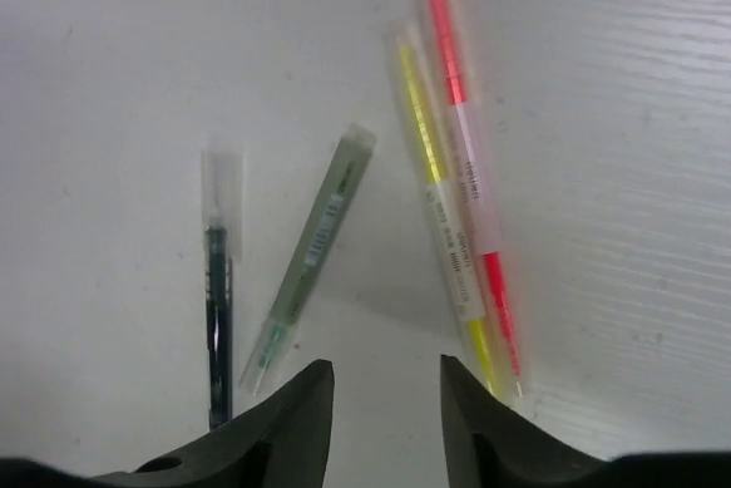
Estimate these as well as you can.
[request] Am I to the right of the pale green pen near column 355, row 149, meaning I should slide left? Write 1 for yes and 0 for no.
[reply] 1
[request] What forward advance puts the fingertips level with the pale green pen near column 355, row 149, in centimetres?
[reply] About 7.3cm, forward only.
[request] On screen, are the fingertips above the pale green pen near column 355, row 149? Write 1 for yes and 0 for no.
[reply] 0.
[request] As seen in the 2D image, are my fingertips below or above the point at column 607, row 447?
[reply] In the 2D image, the fingertips are above the point at column 607, row 447.
